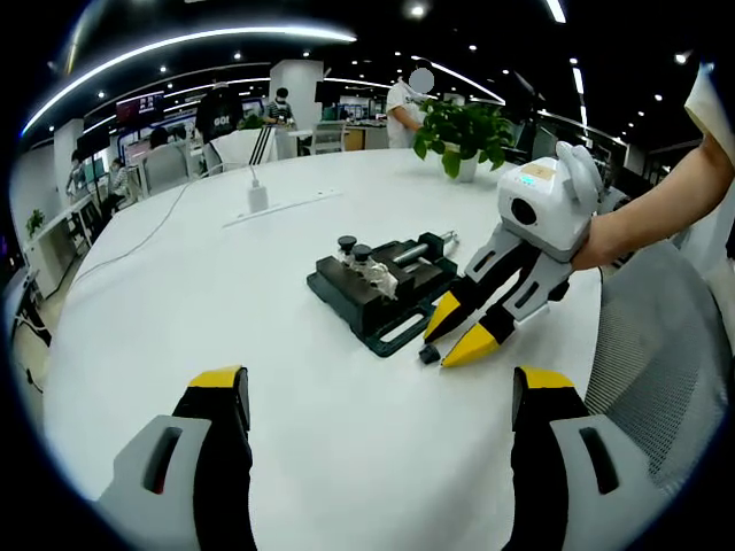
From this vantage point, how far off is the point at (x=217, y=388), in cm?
7.1 centimetres

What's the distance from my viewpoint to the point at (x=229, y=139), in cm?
84.8 centimetres

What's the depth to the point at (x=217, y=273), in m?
0.281 metres

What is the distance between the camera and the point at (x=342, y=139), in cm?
294.3 centimetres

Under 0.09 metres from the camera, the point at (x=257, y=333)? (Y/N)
N

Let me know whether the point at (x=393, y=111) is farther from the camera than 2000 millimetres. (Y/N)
N

